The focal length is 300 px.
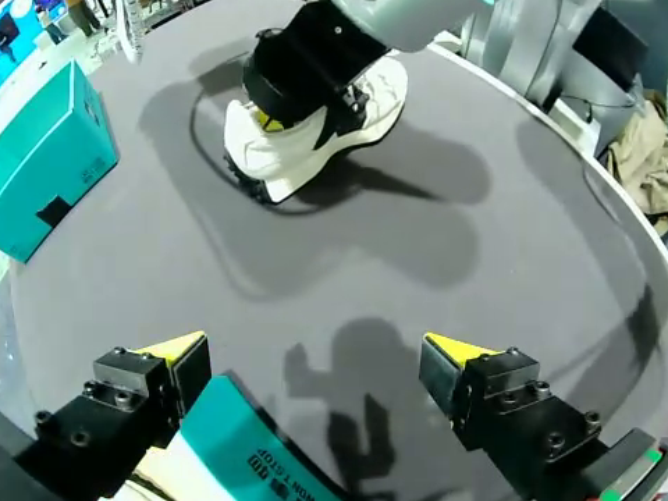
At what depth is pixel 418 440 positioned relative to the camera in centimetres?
24.2

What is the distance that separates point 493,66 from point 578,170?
0.47 meters

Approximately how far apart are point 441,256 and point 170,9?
8.950ft

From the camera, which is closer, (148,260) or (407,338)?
(407,338)

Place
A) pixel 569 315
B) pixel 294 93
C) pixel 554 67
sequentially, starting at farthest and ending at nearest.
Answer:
pixel 554 67 → pixel 569 315 → pixel 294 93

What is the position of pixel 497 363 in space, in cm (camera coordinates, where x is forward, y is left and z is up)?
(7.2, -4.7, -3.4)

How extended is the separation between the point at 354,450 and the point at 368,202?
274mm

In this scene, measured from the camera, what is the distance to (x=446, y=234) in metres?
0.32

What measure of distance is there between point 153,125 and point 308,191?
0.33 meters

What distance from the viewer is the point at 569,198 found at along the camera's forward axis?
1.108ft

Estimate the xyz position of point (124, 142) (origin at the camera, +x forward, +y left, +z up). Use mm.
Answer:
(412, 384, 191)

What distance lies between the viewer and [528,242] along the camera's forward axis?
315 millimetres

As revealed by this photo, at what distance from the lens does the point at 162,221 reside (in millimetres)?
344

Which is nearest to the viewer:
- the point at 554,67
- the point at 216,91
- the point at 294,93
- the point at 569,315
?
the point at 294,93

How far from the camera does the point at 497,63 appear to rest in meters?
0.60

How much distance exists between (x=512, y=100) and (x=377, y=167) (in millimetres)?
327

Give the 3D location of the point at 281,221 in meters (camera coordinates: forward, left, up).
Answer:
(0.337, 0.060, 0.033)

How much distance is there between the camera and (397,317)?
0.956 ft

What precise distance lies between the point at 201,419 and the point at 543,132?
1.968ft

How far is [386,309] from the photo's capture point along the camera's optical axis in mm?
295

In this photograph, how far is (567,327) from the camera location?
0.27 m

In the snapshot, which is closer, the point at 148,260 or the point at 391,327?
the point at 391,327

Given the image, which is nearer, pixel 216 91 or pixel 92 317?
pixel 92 317
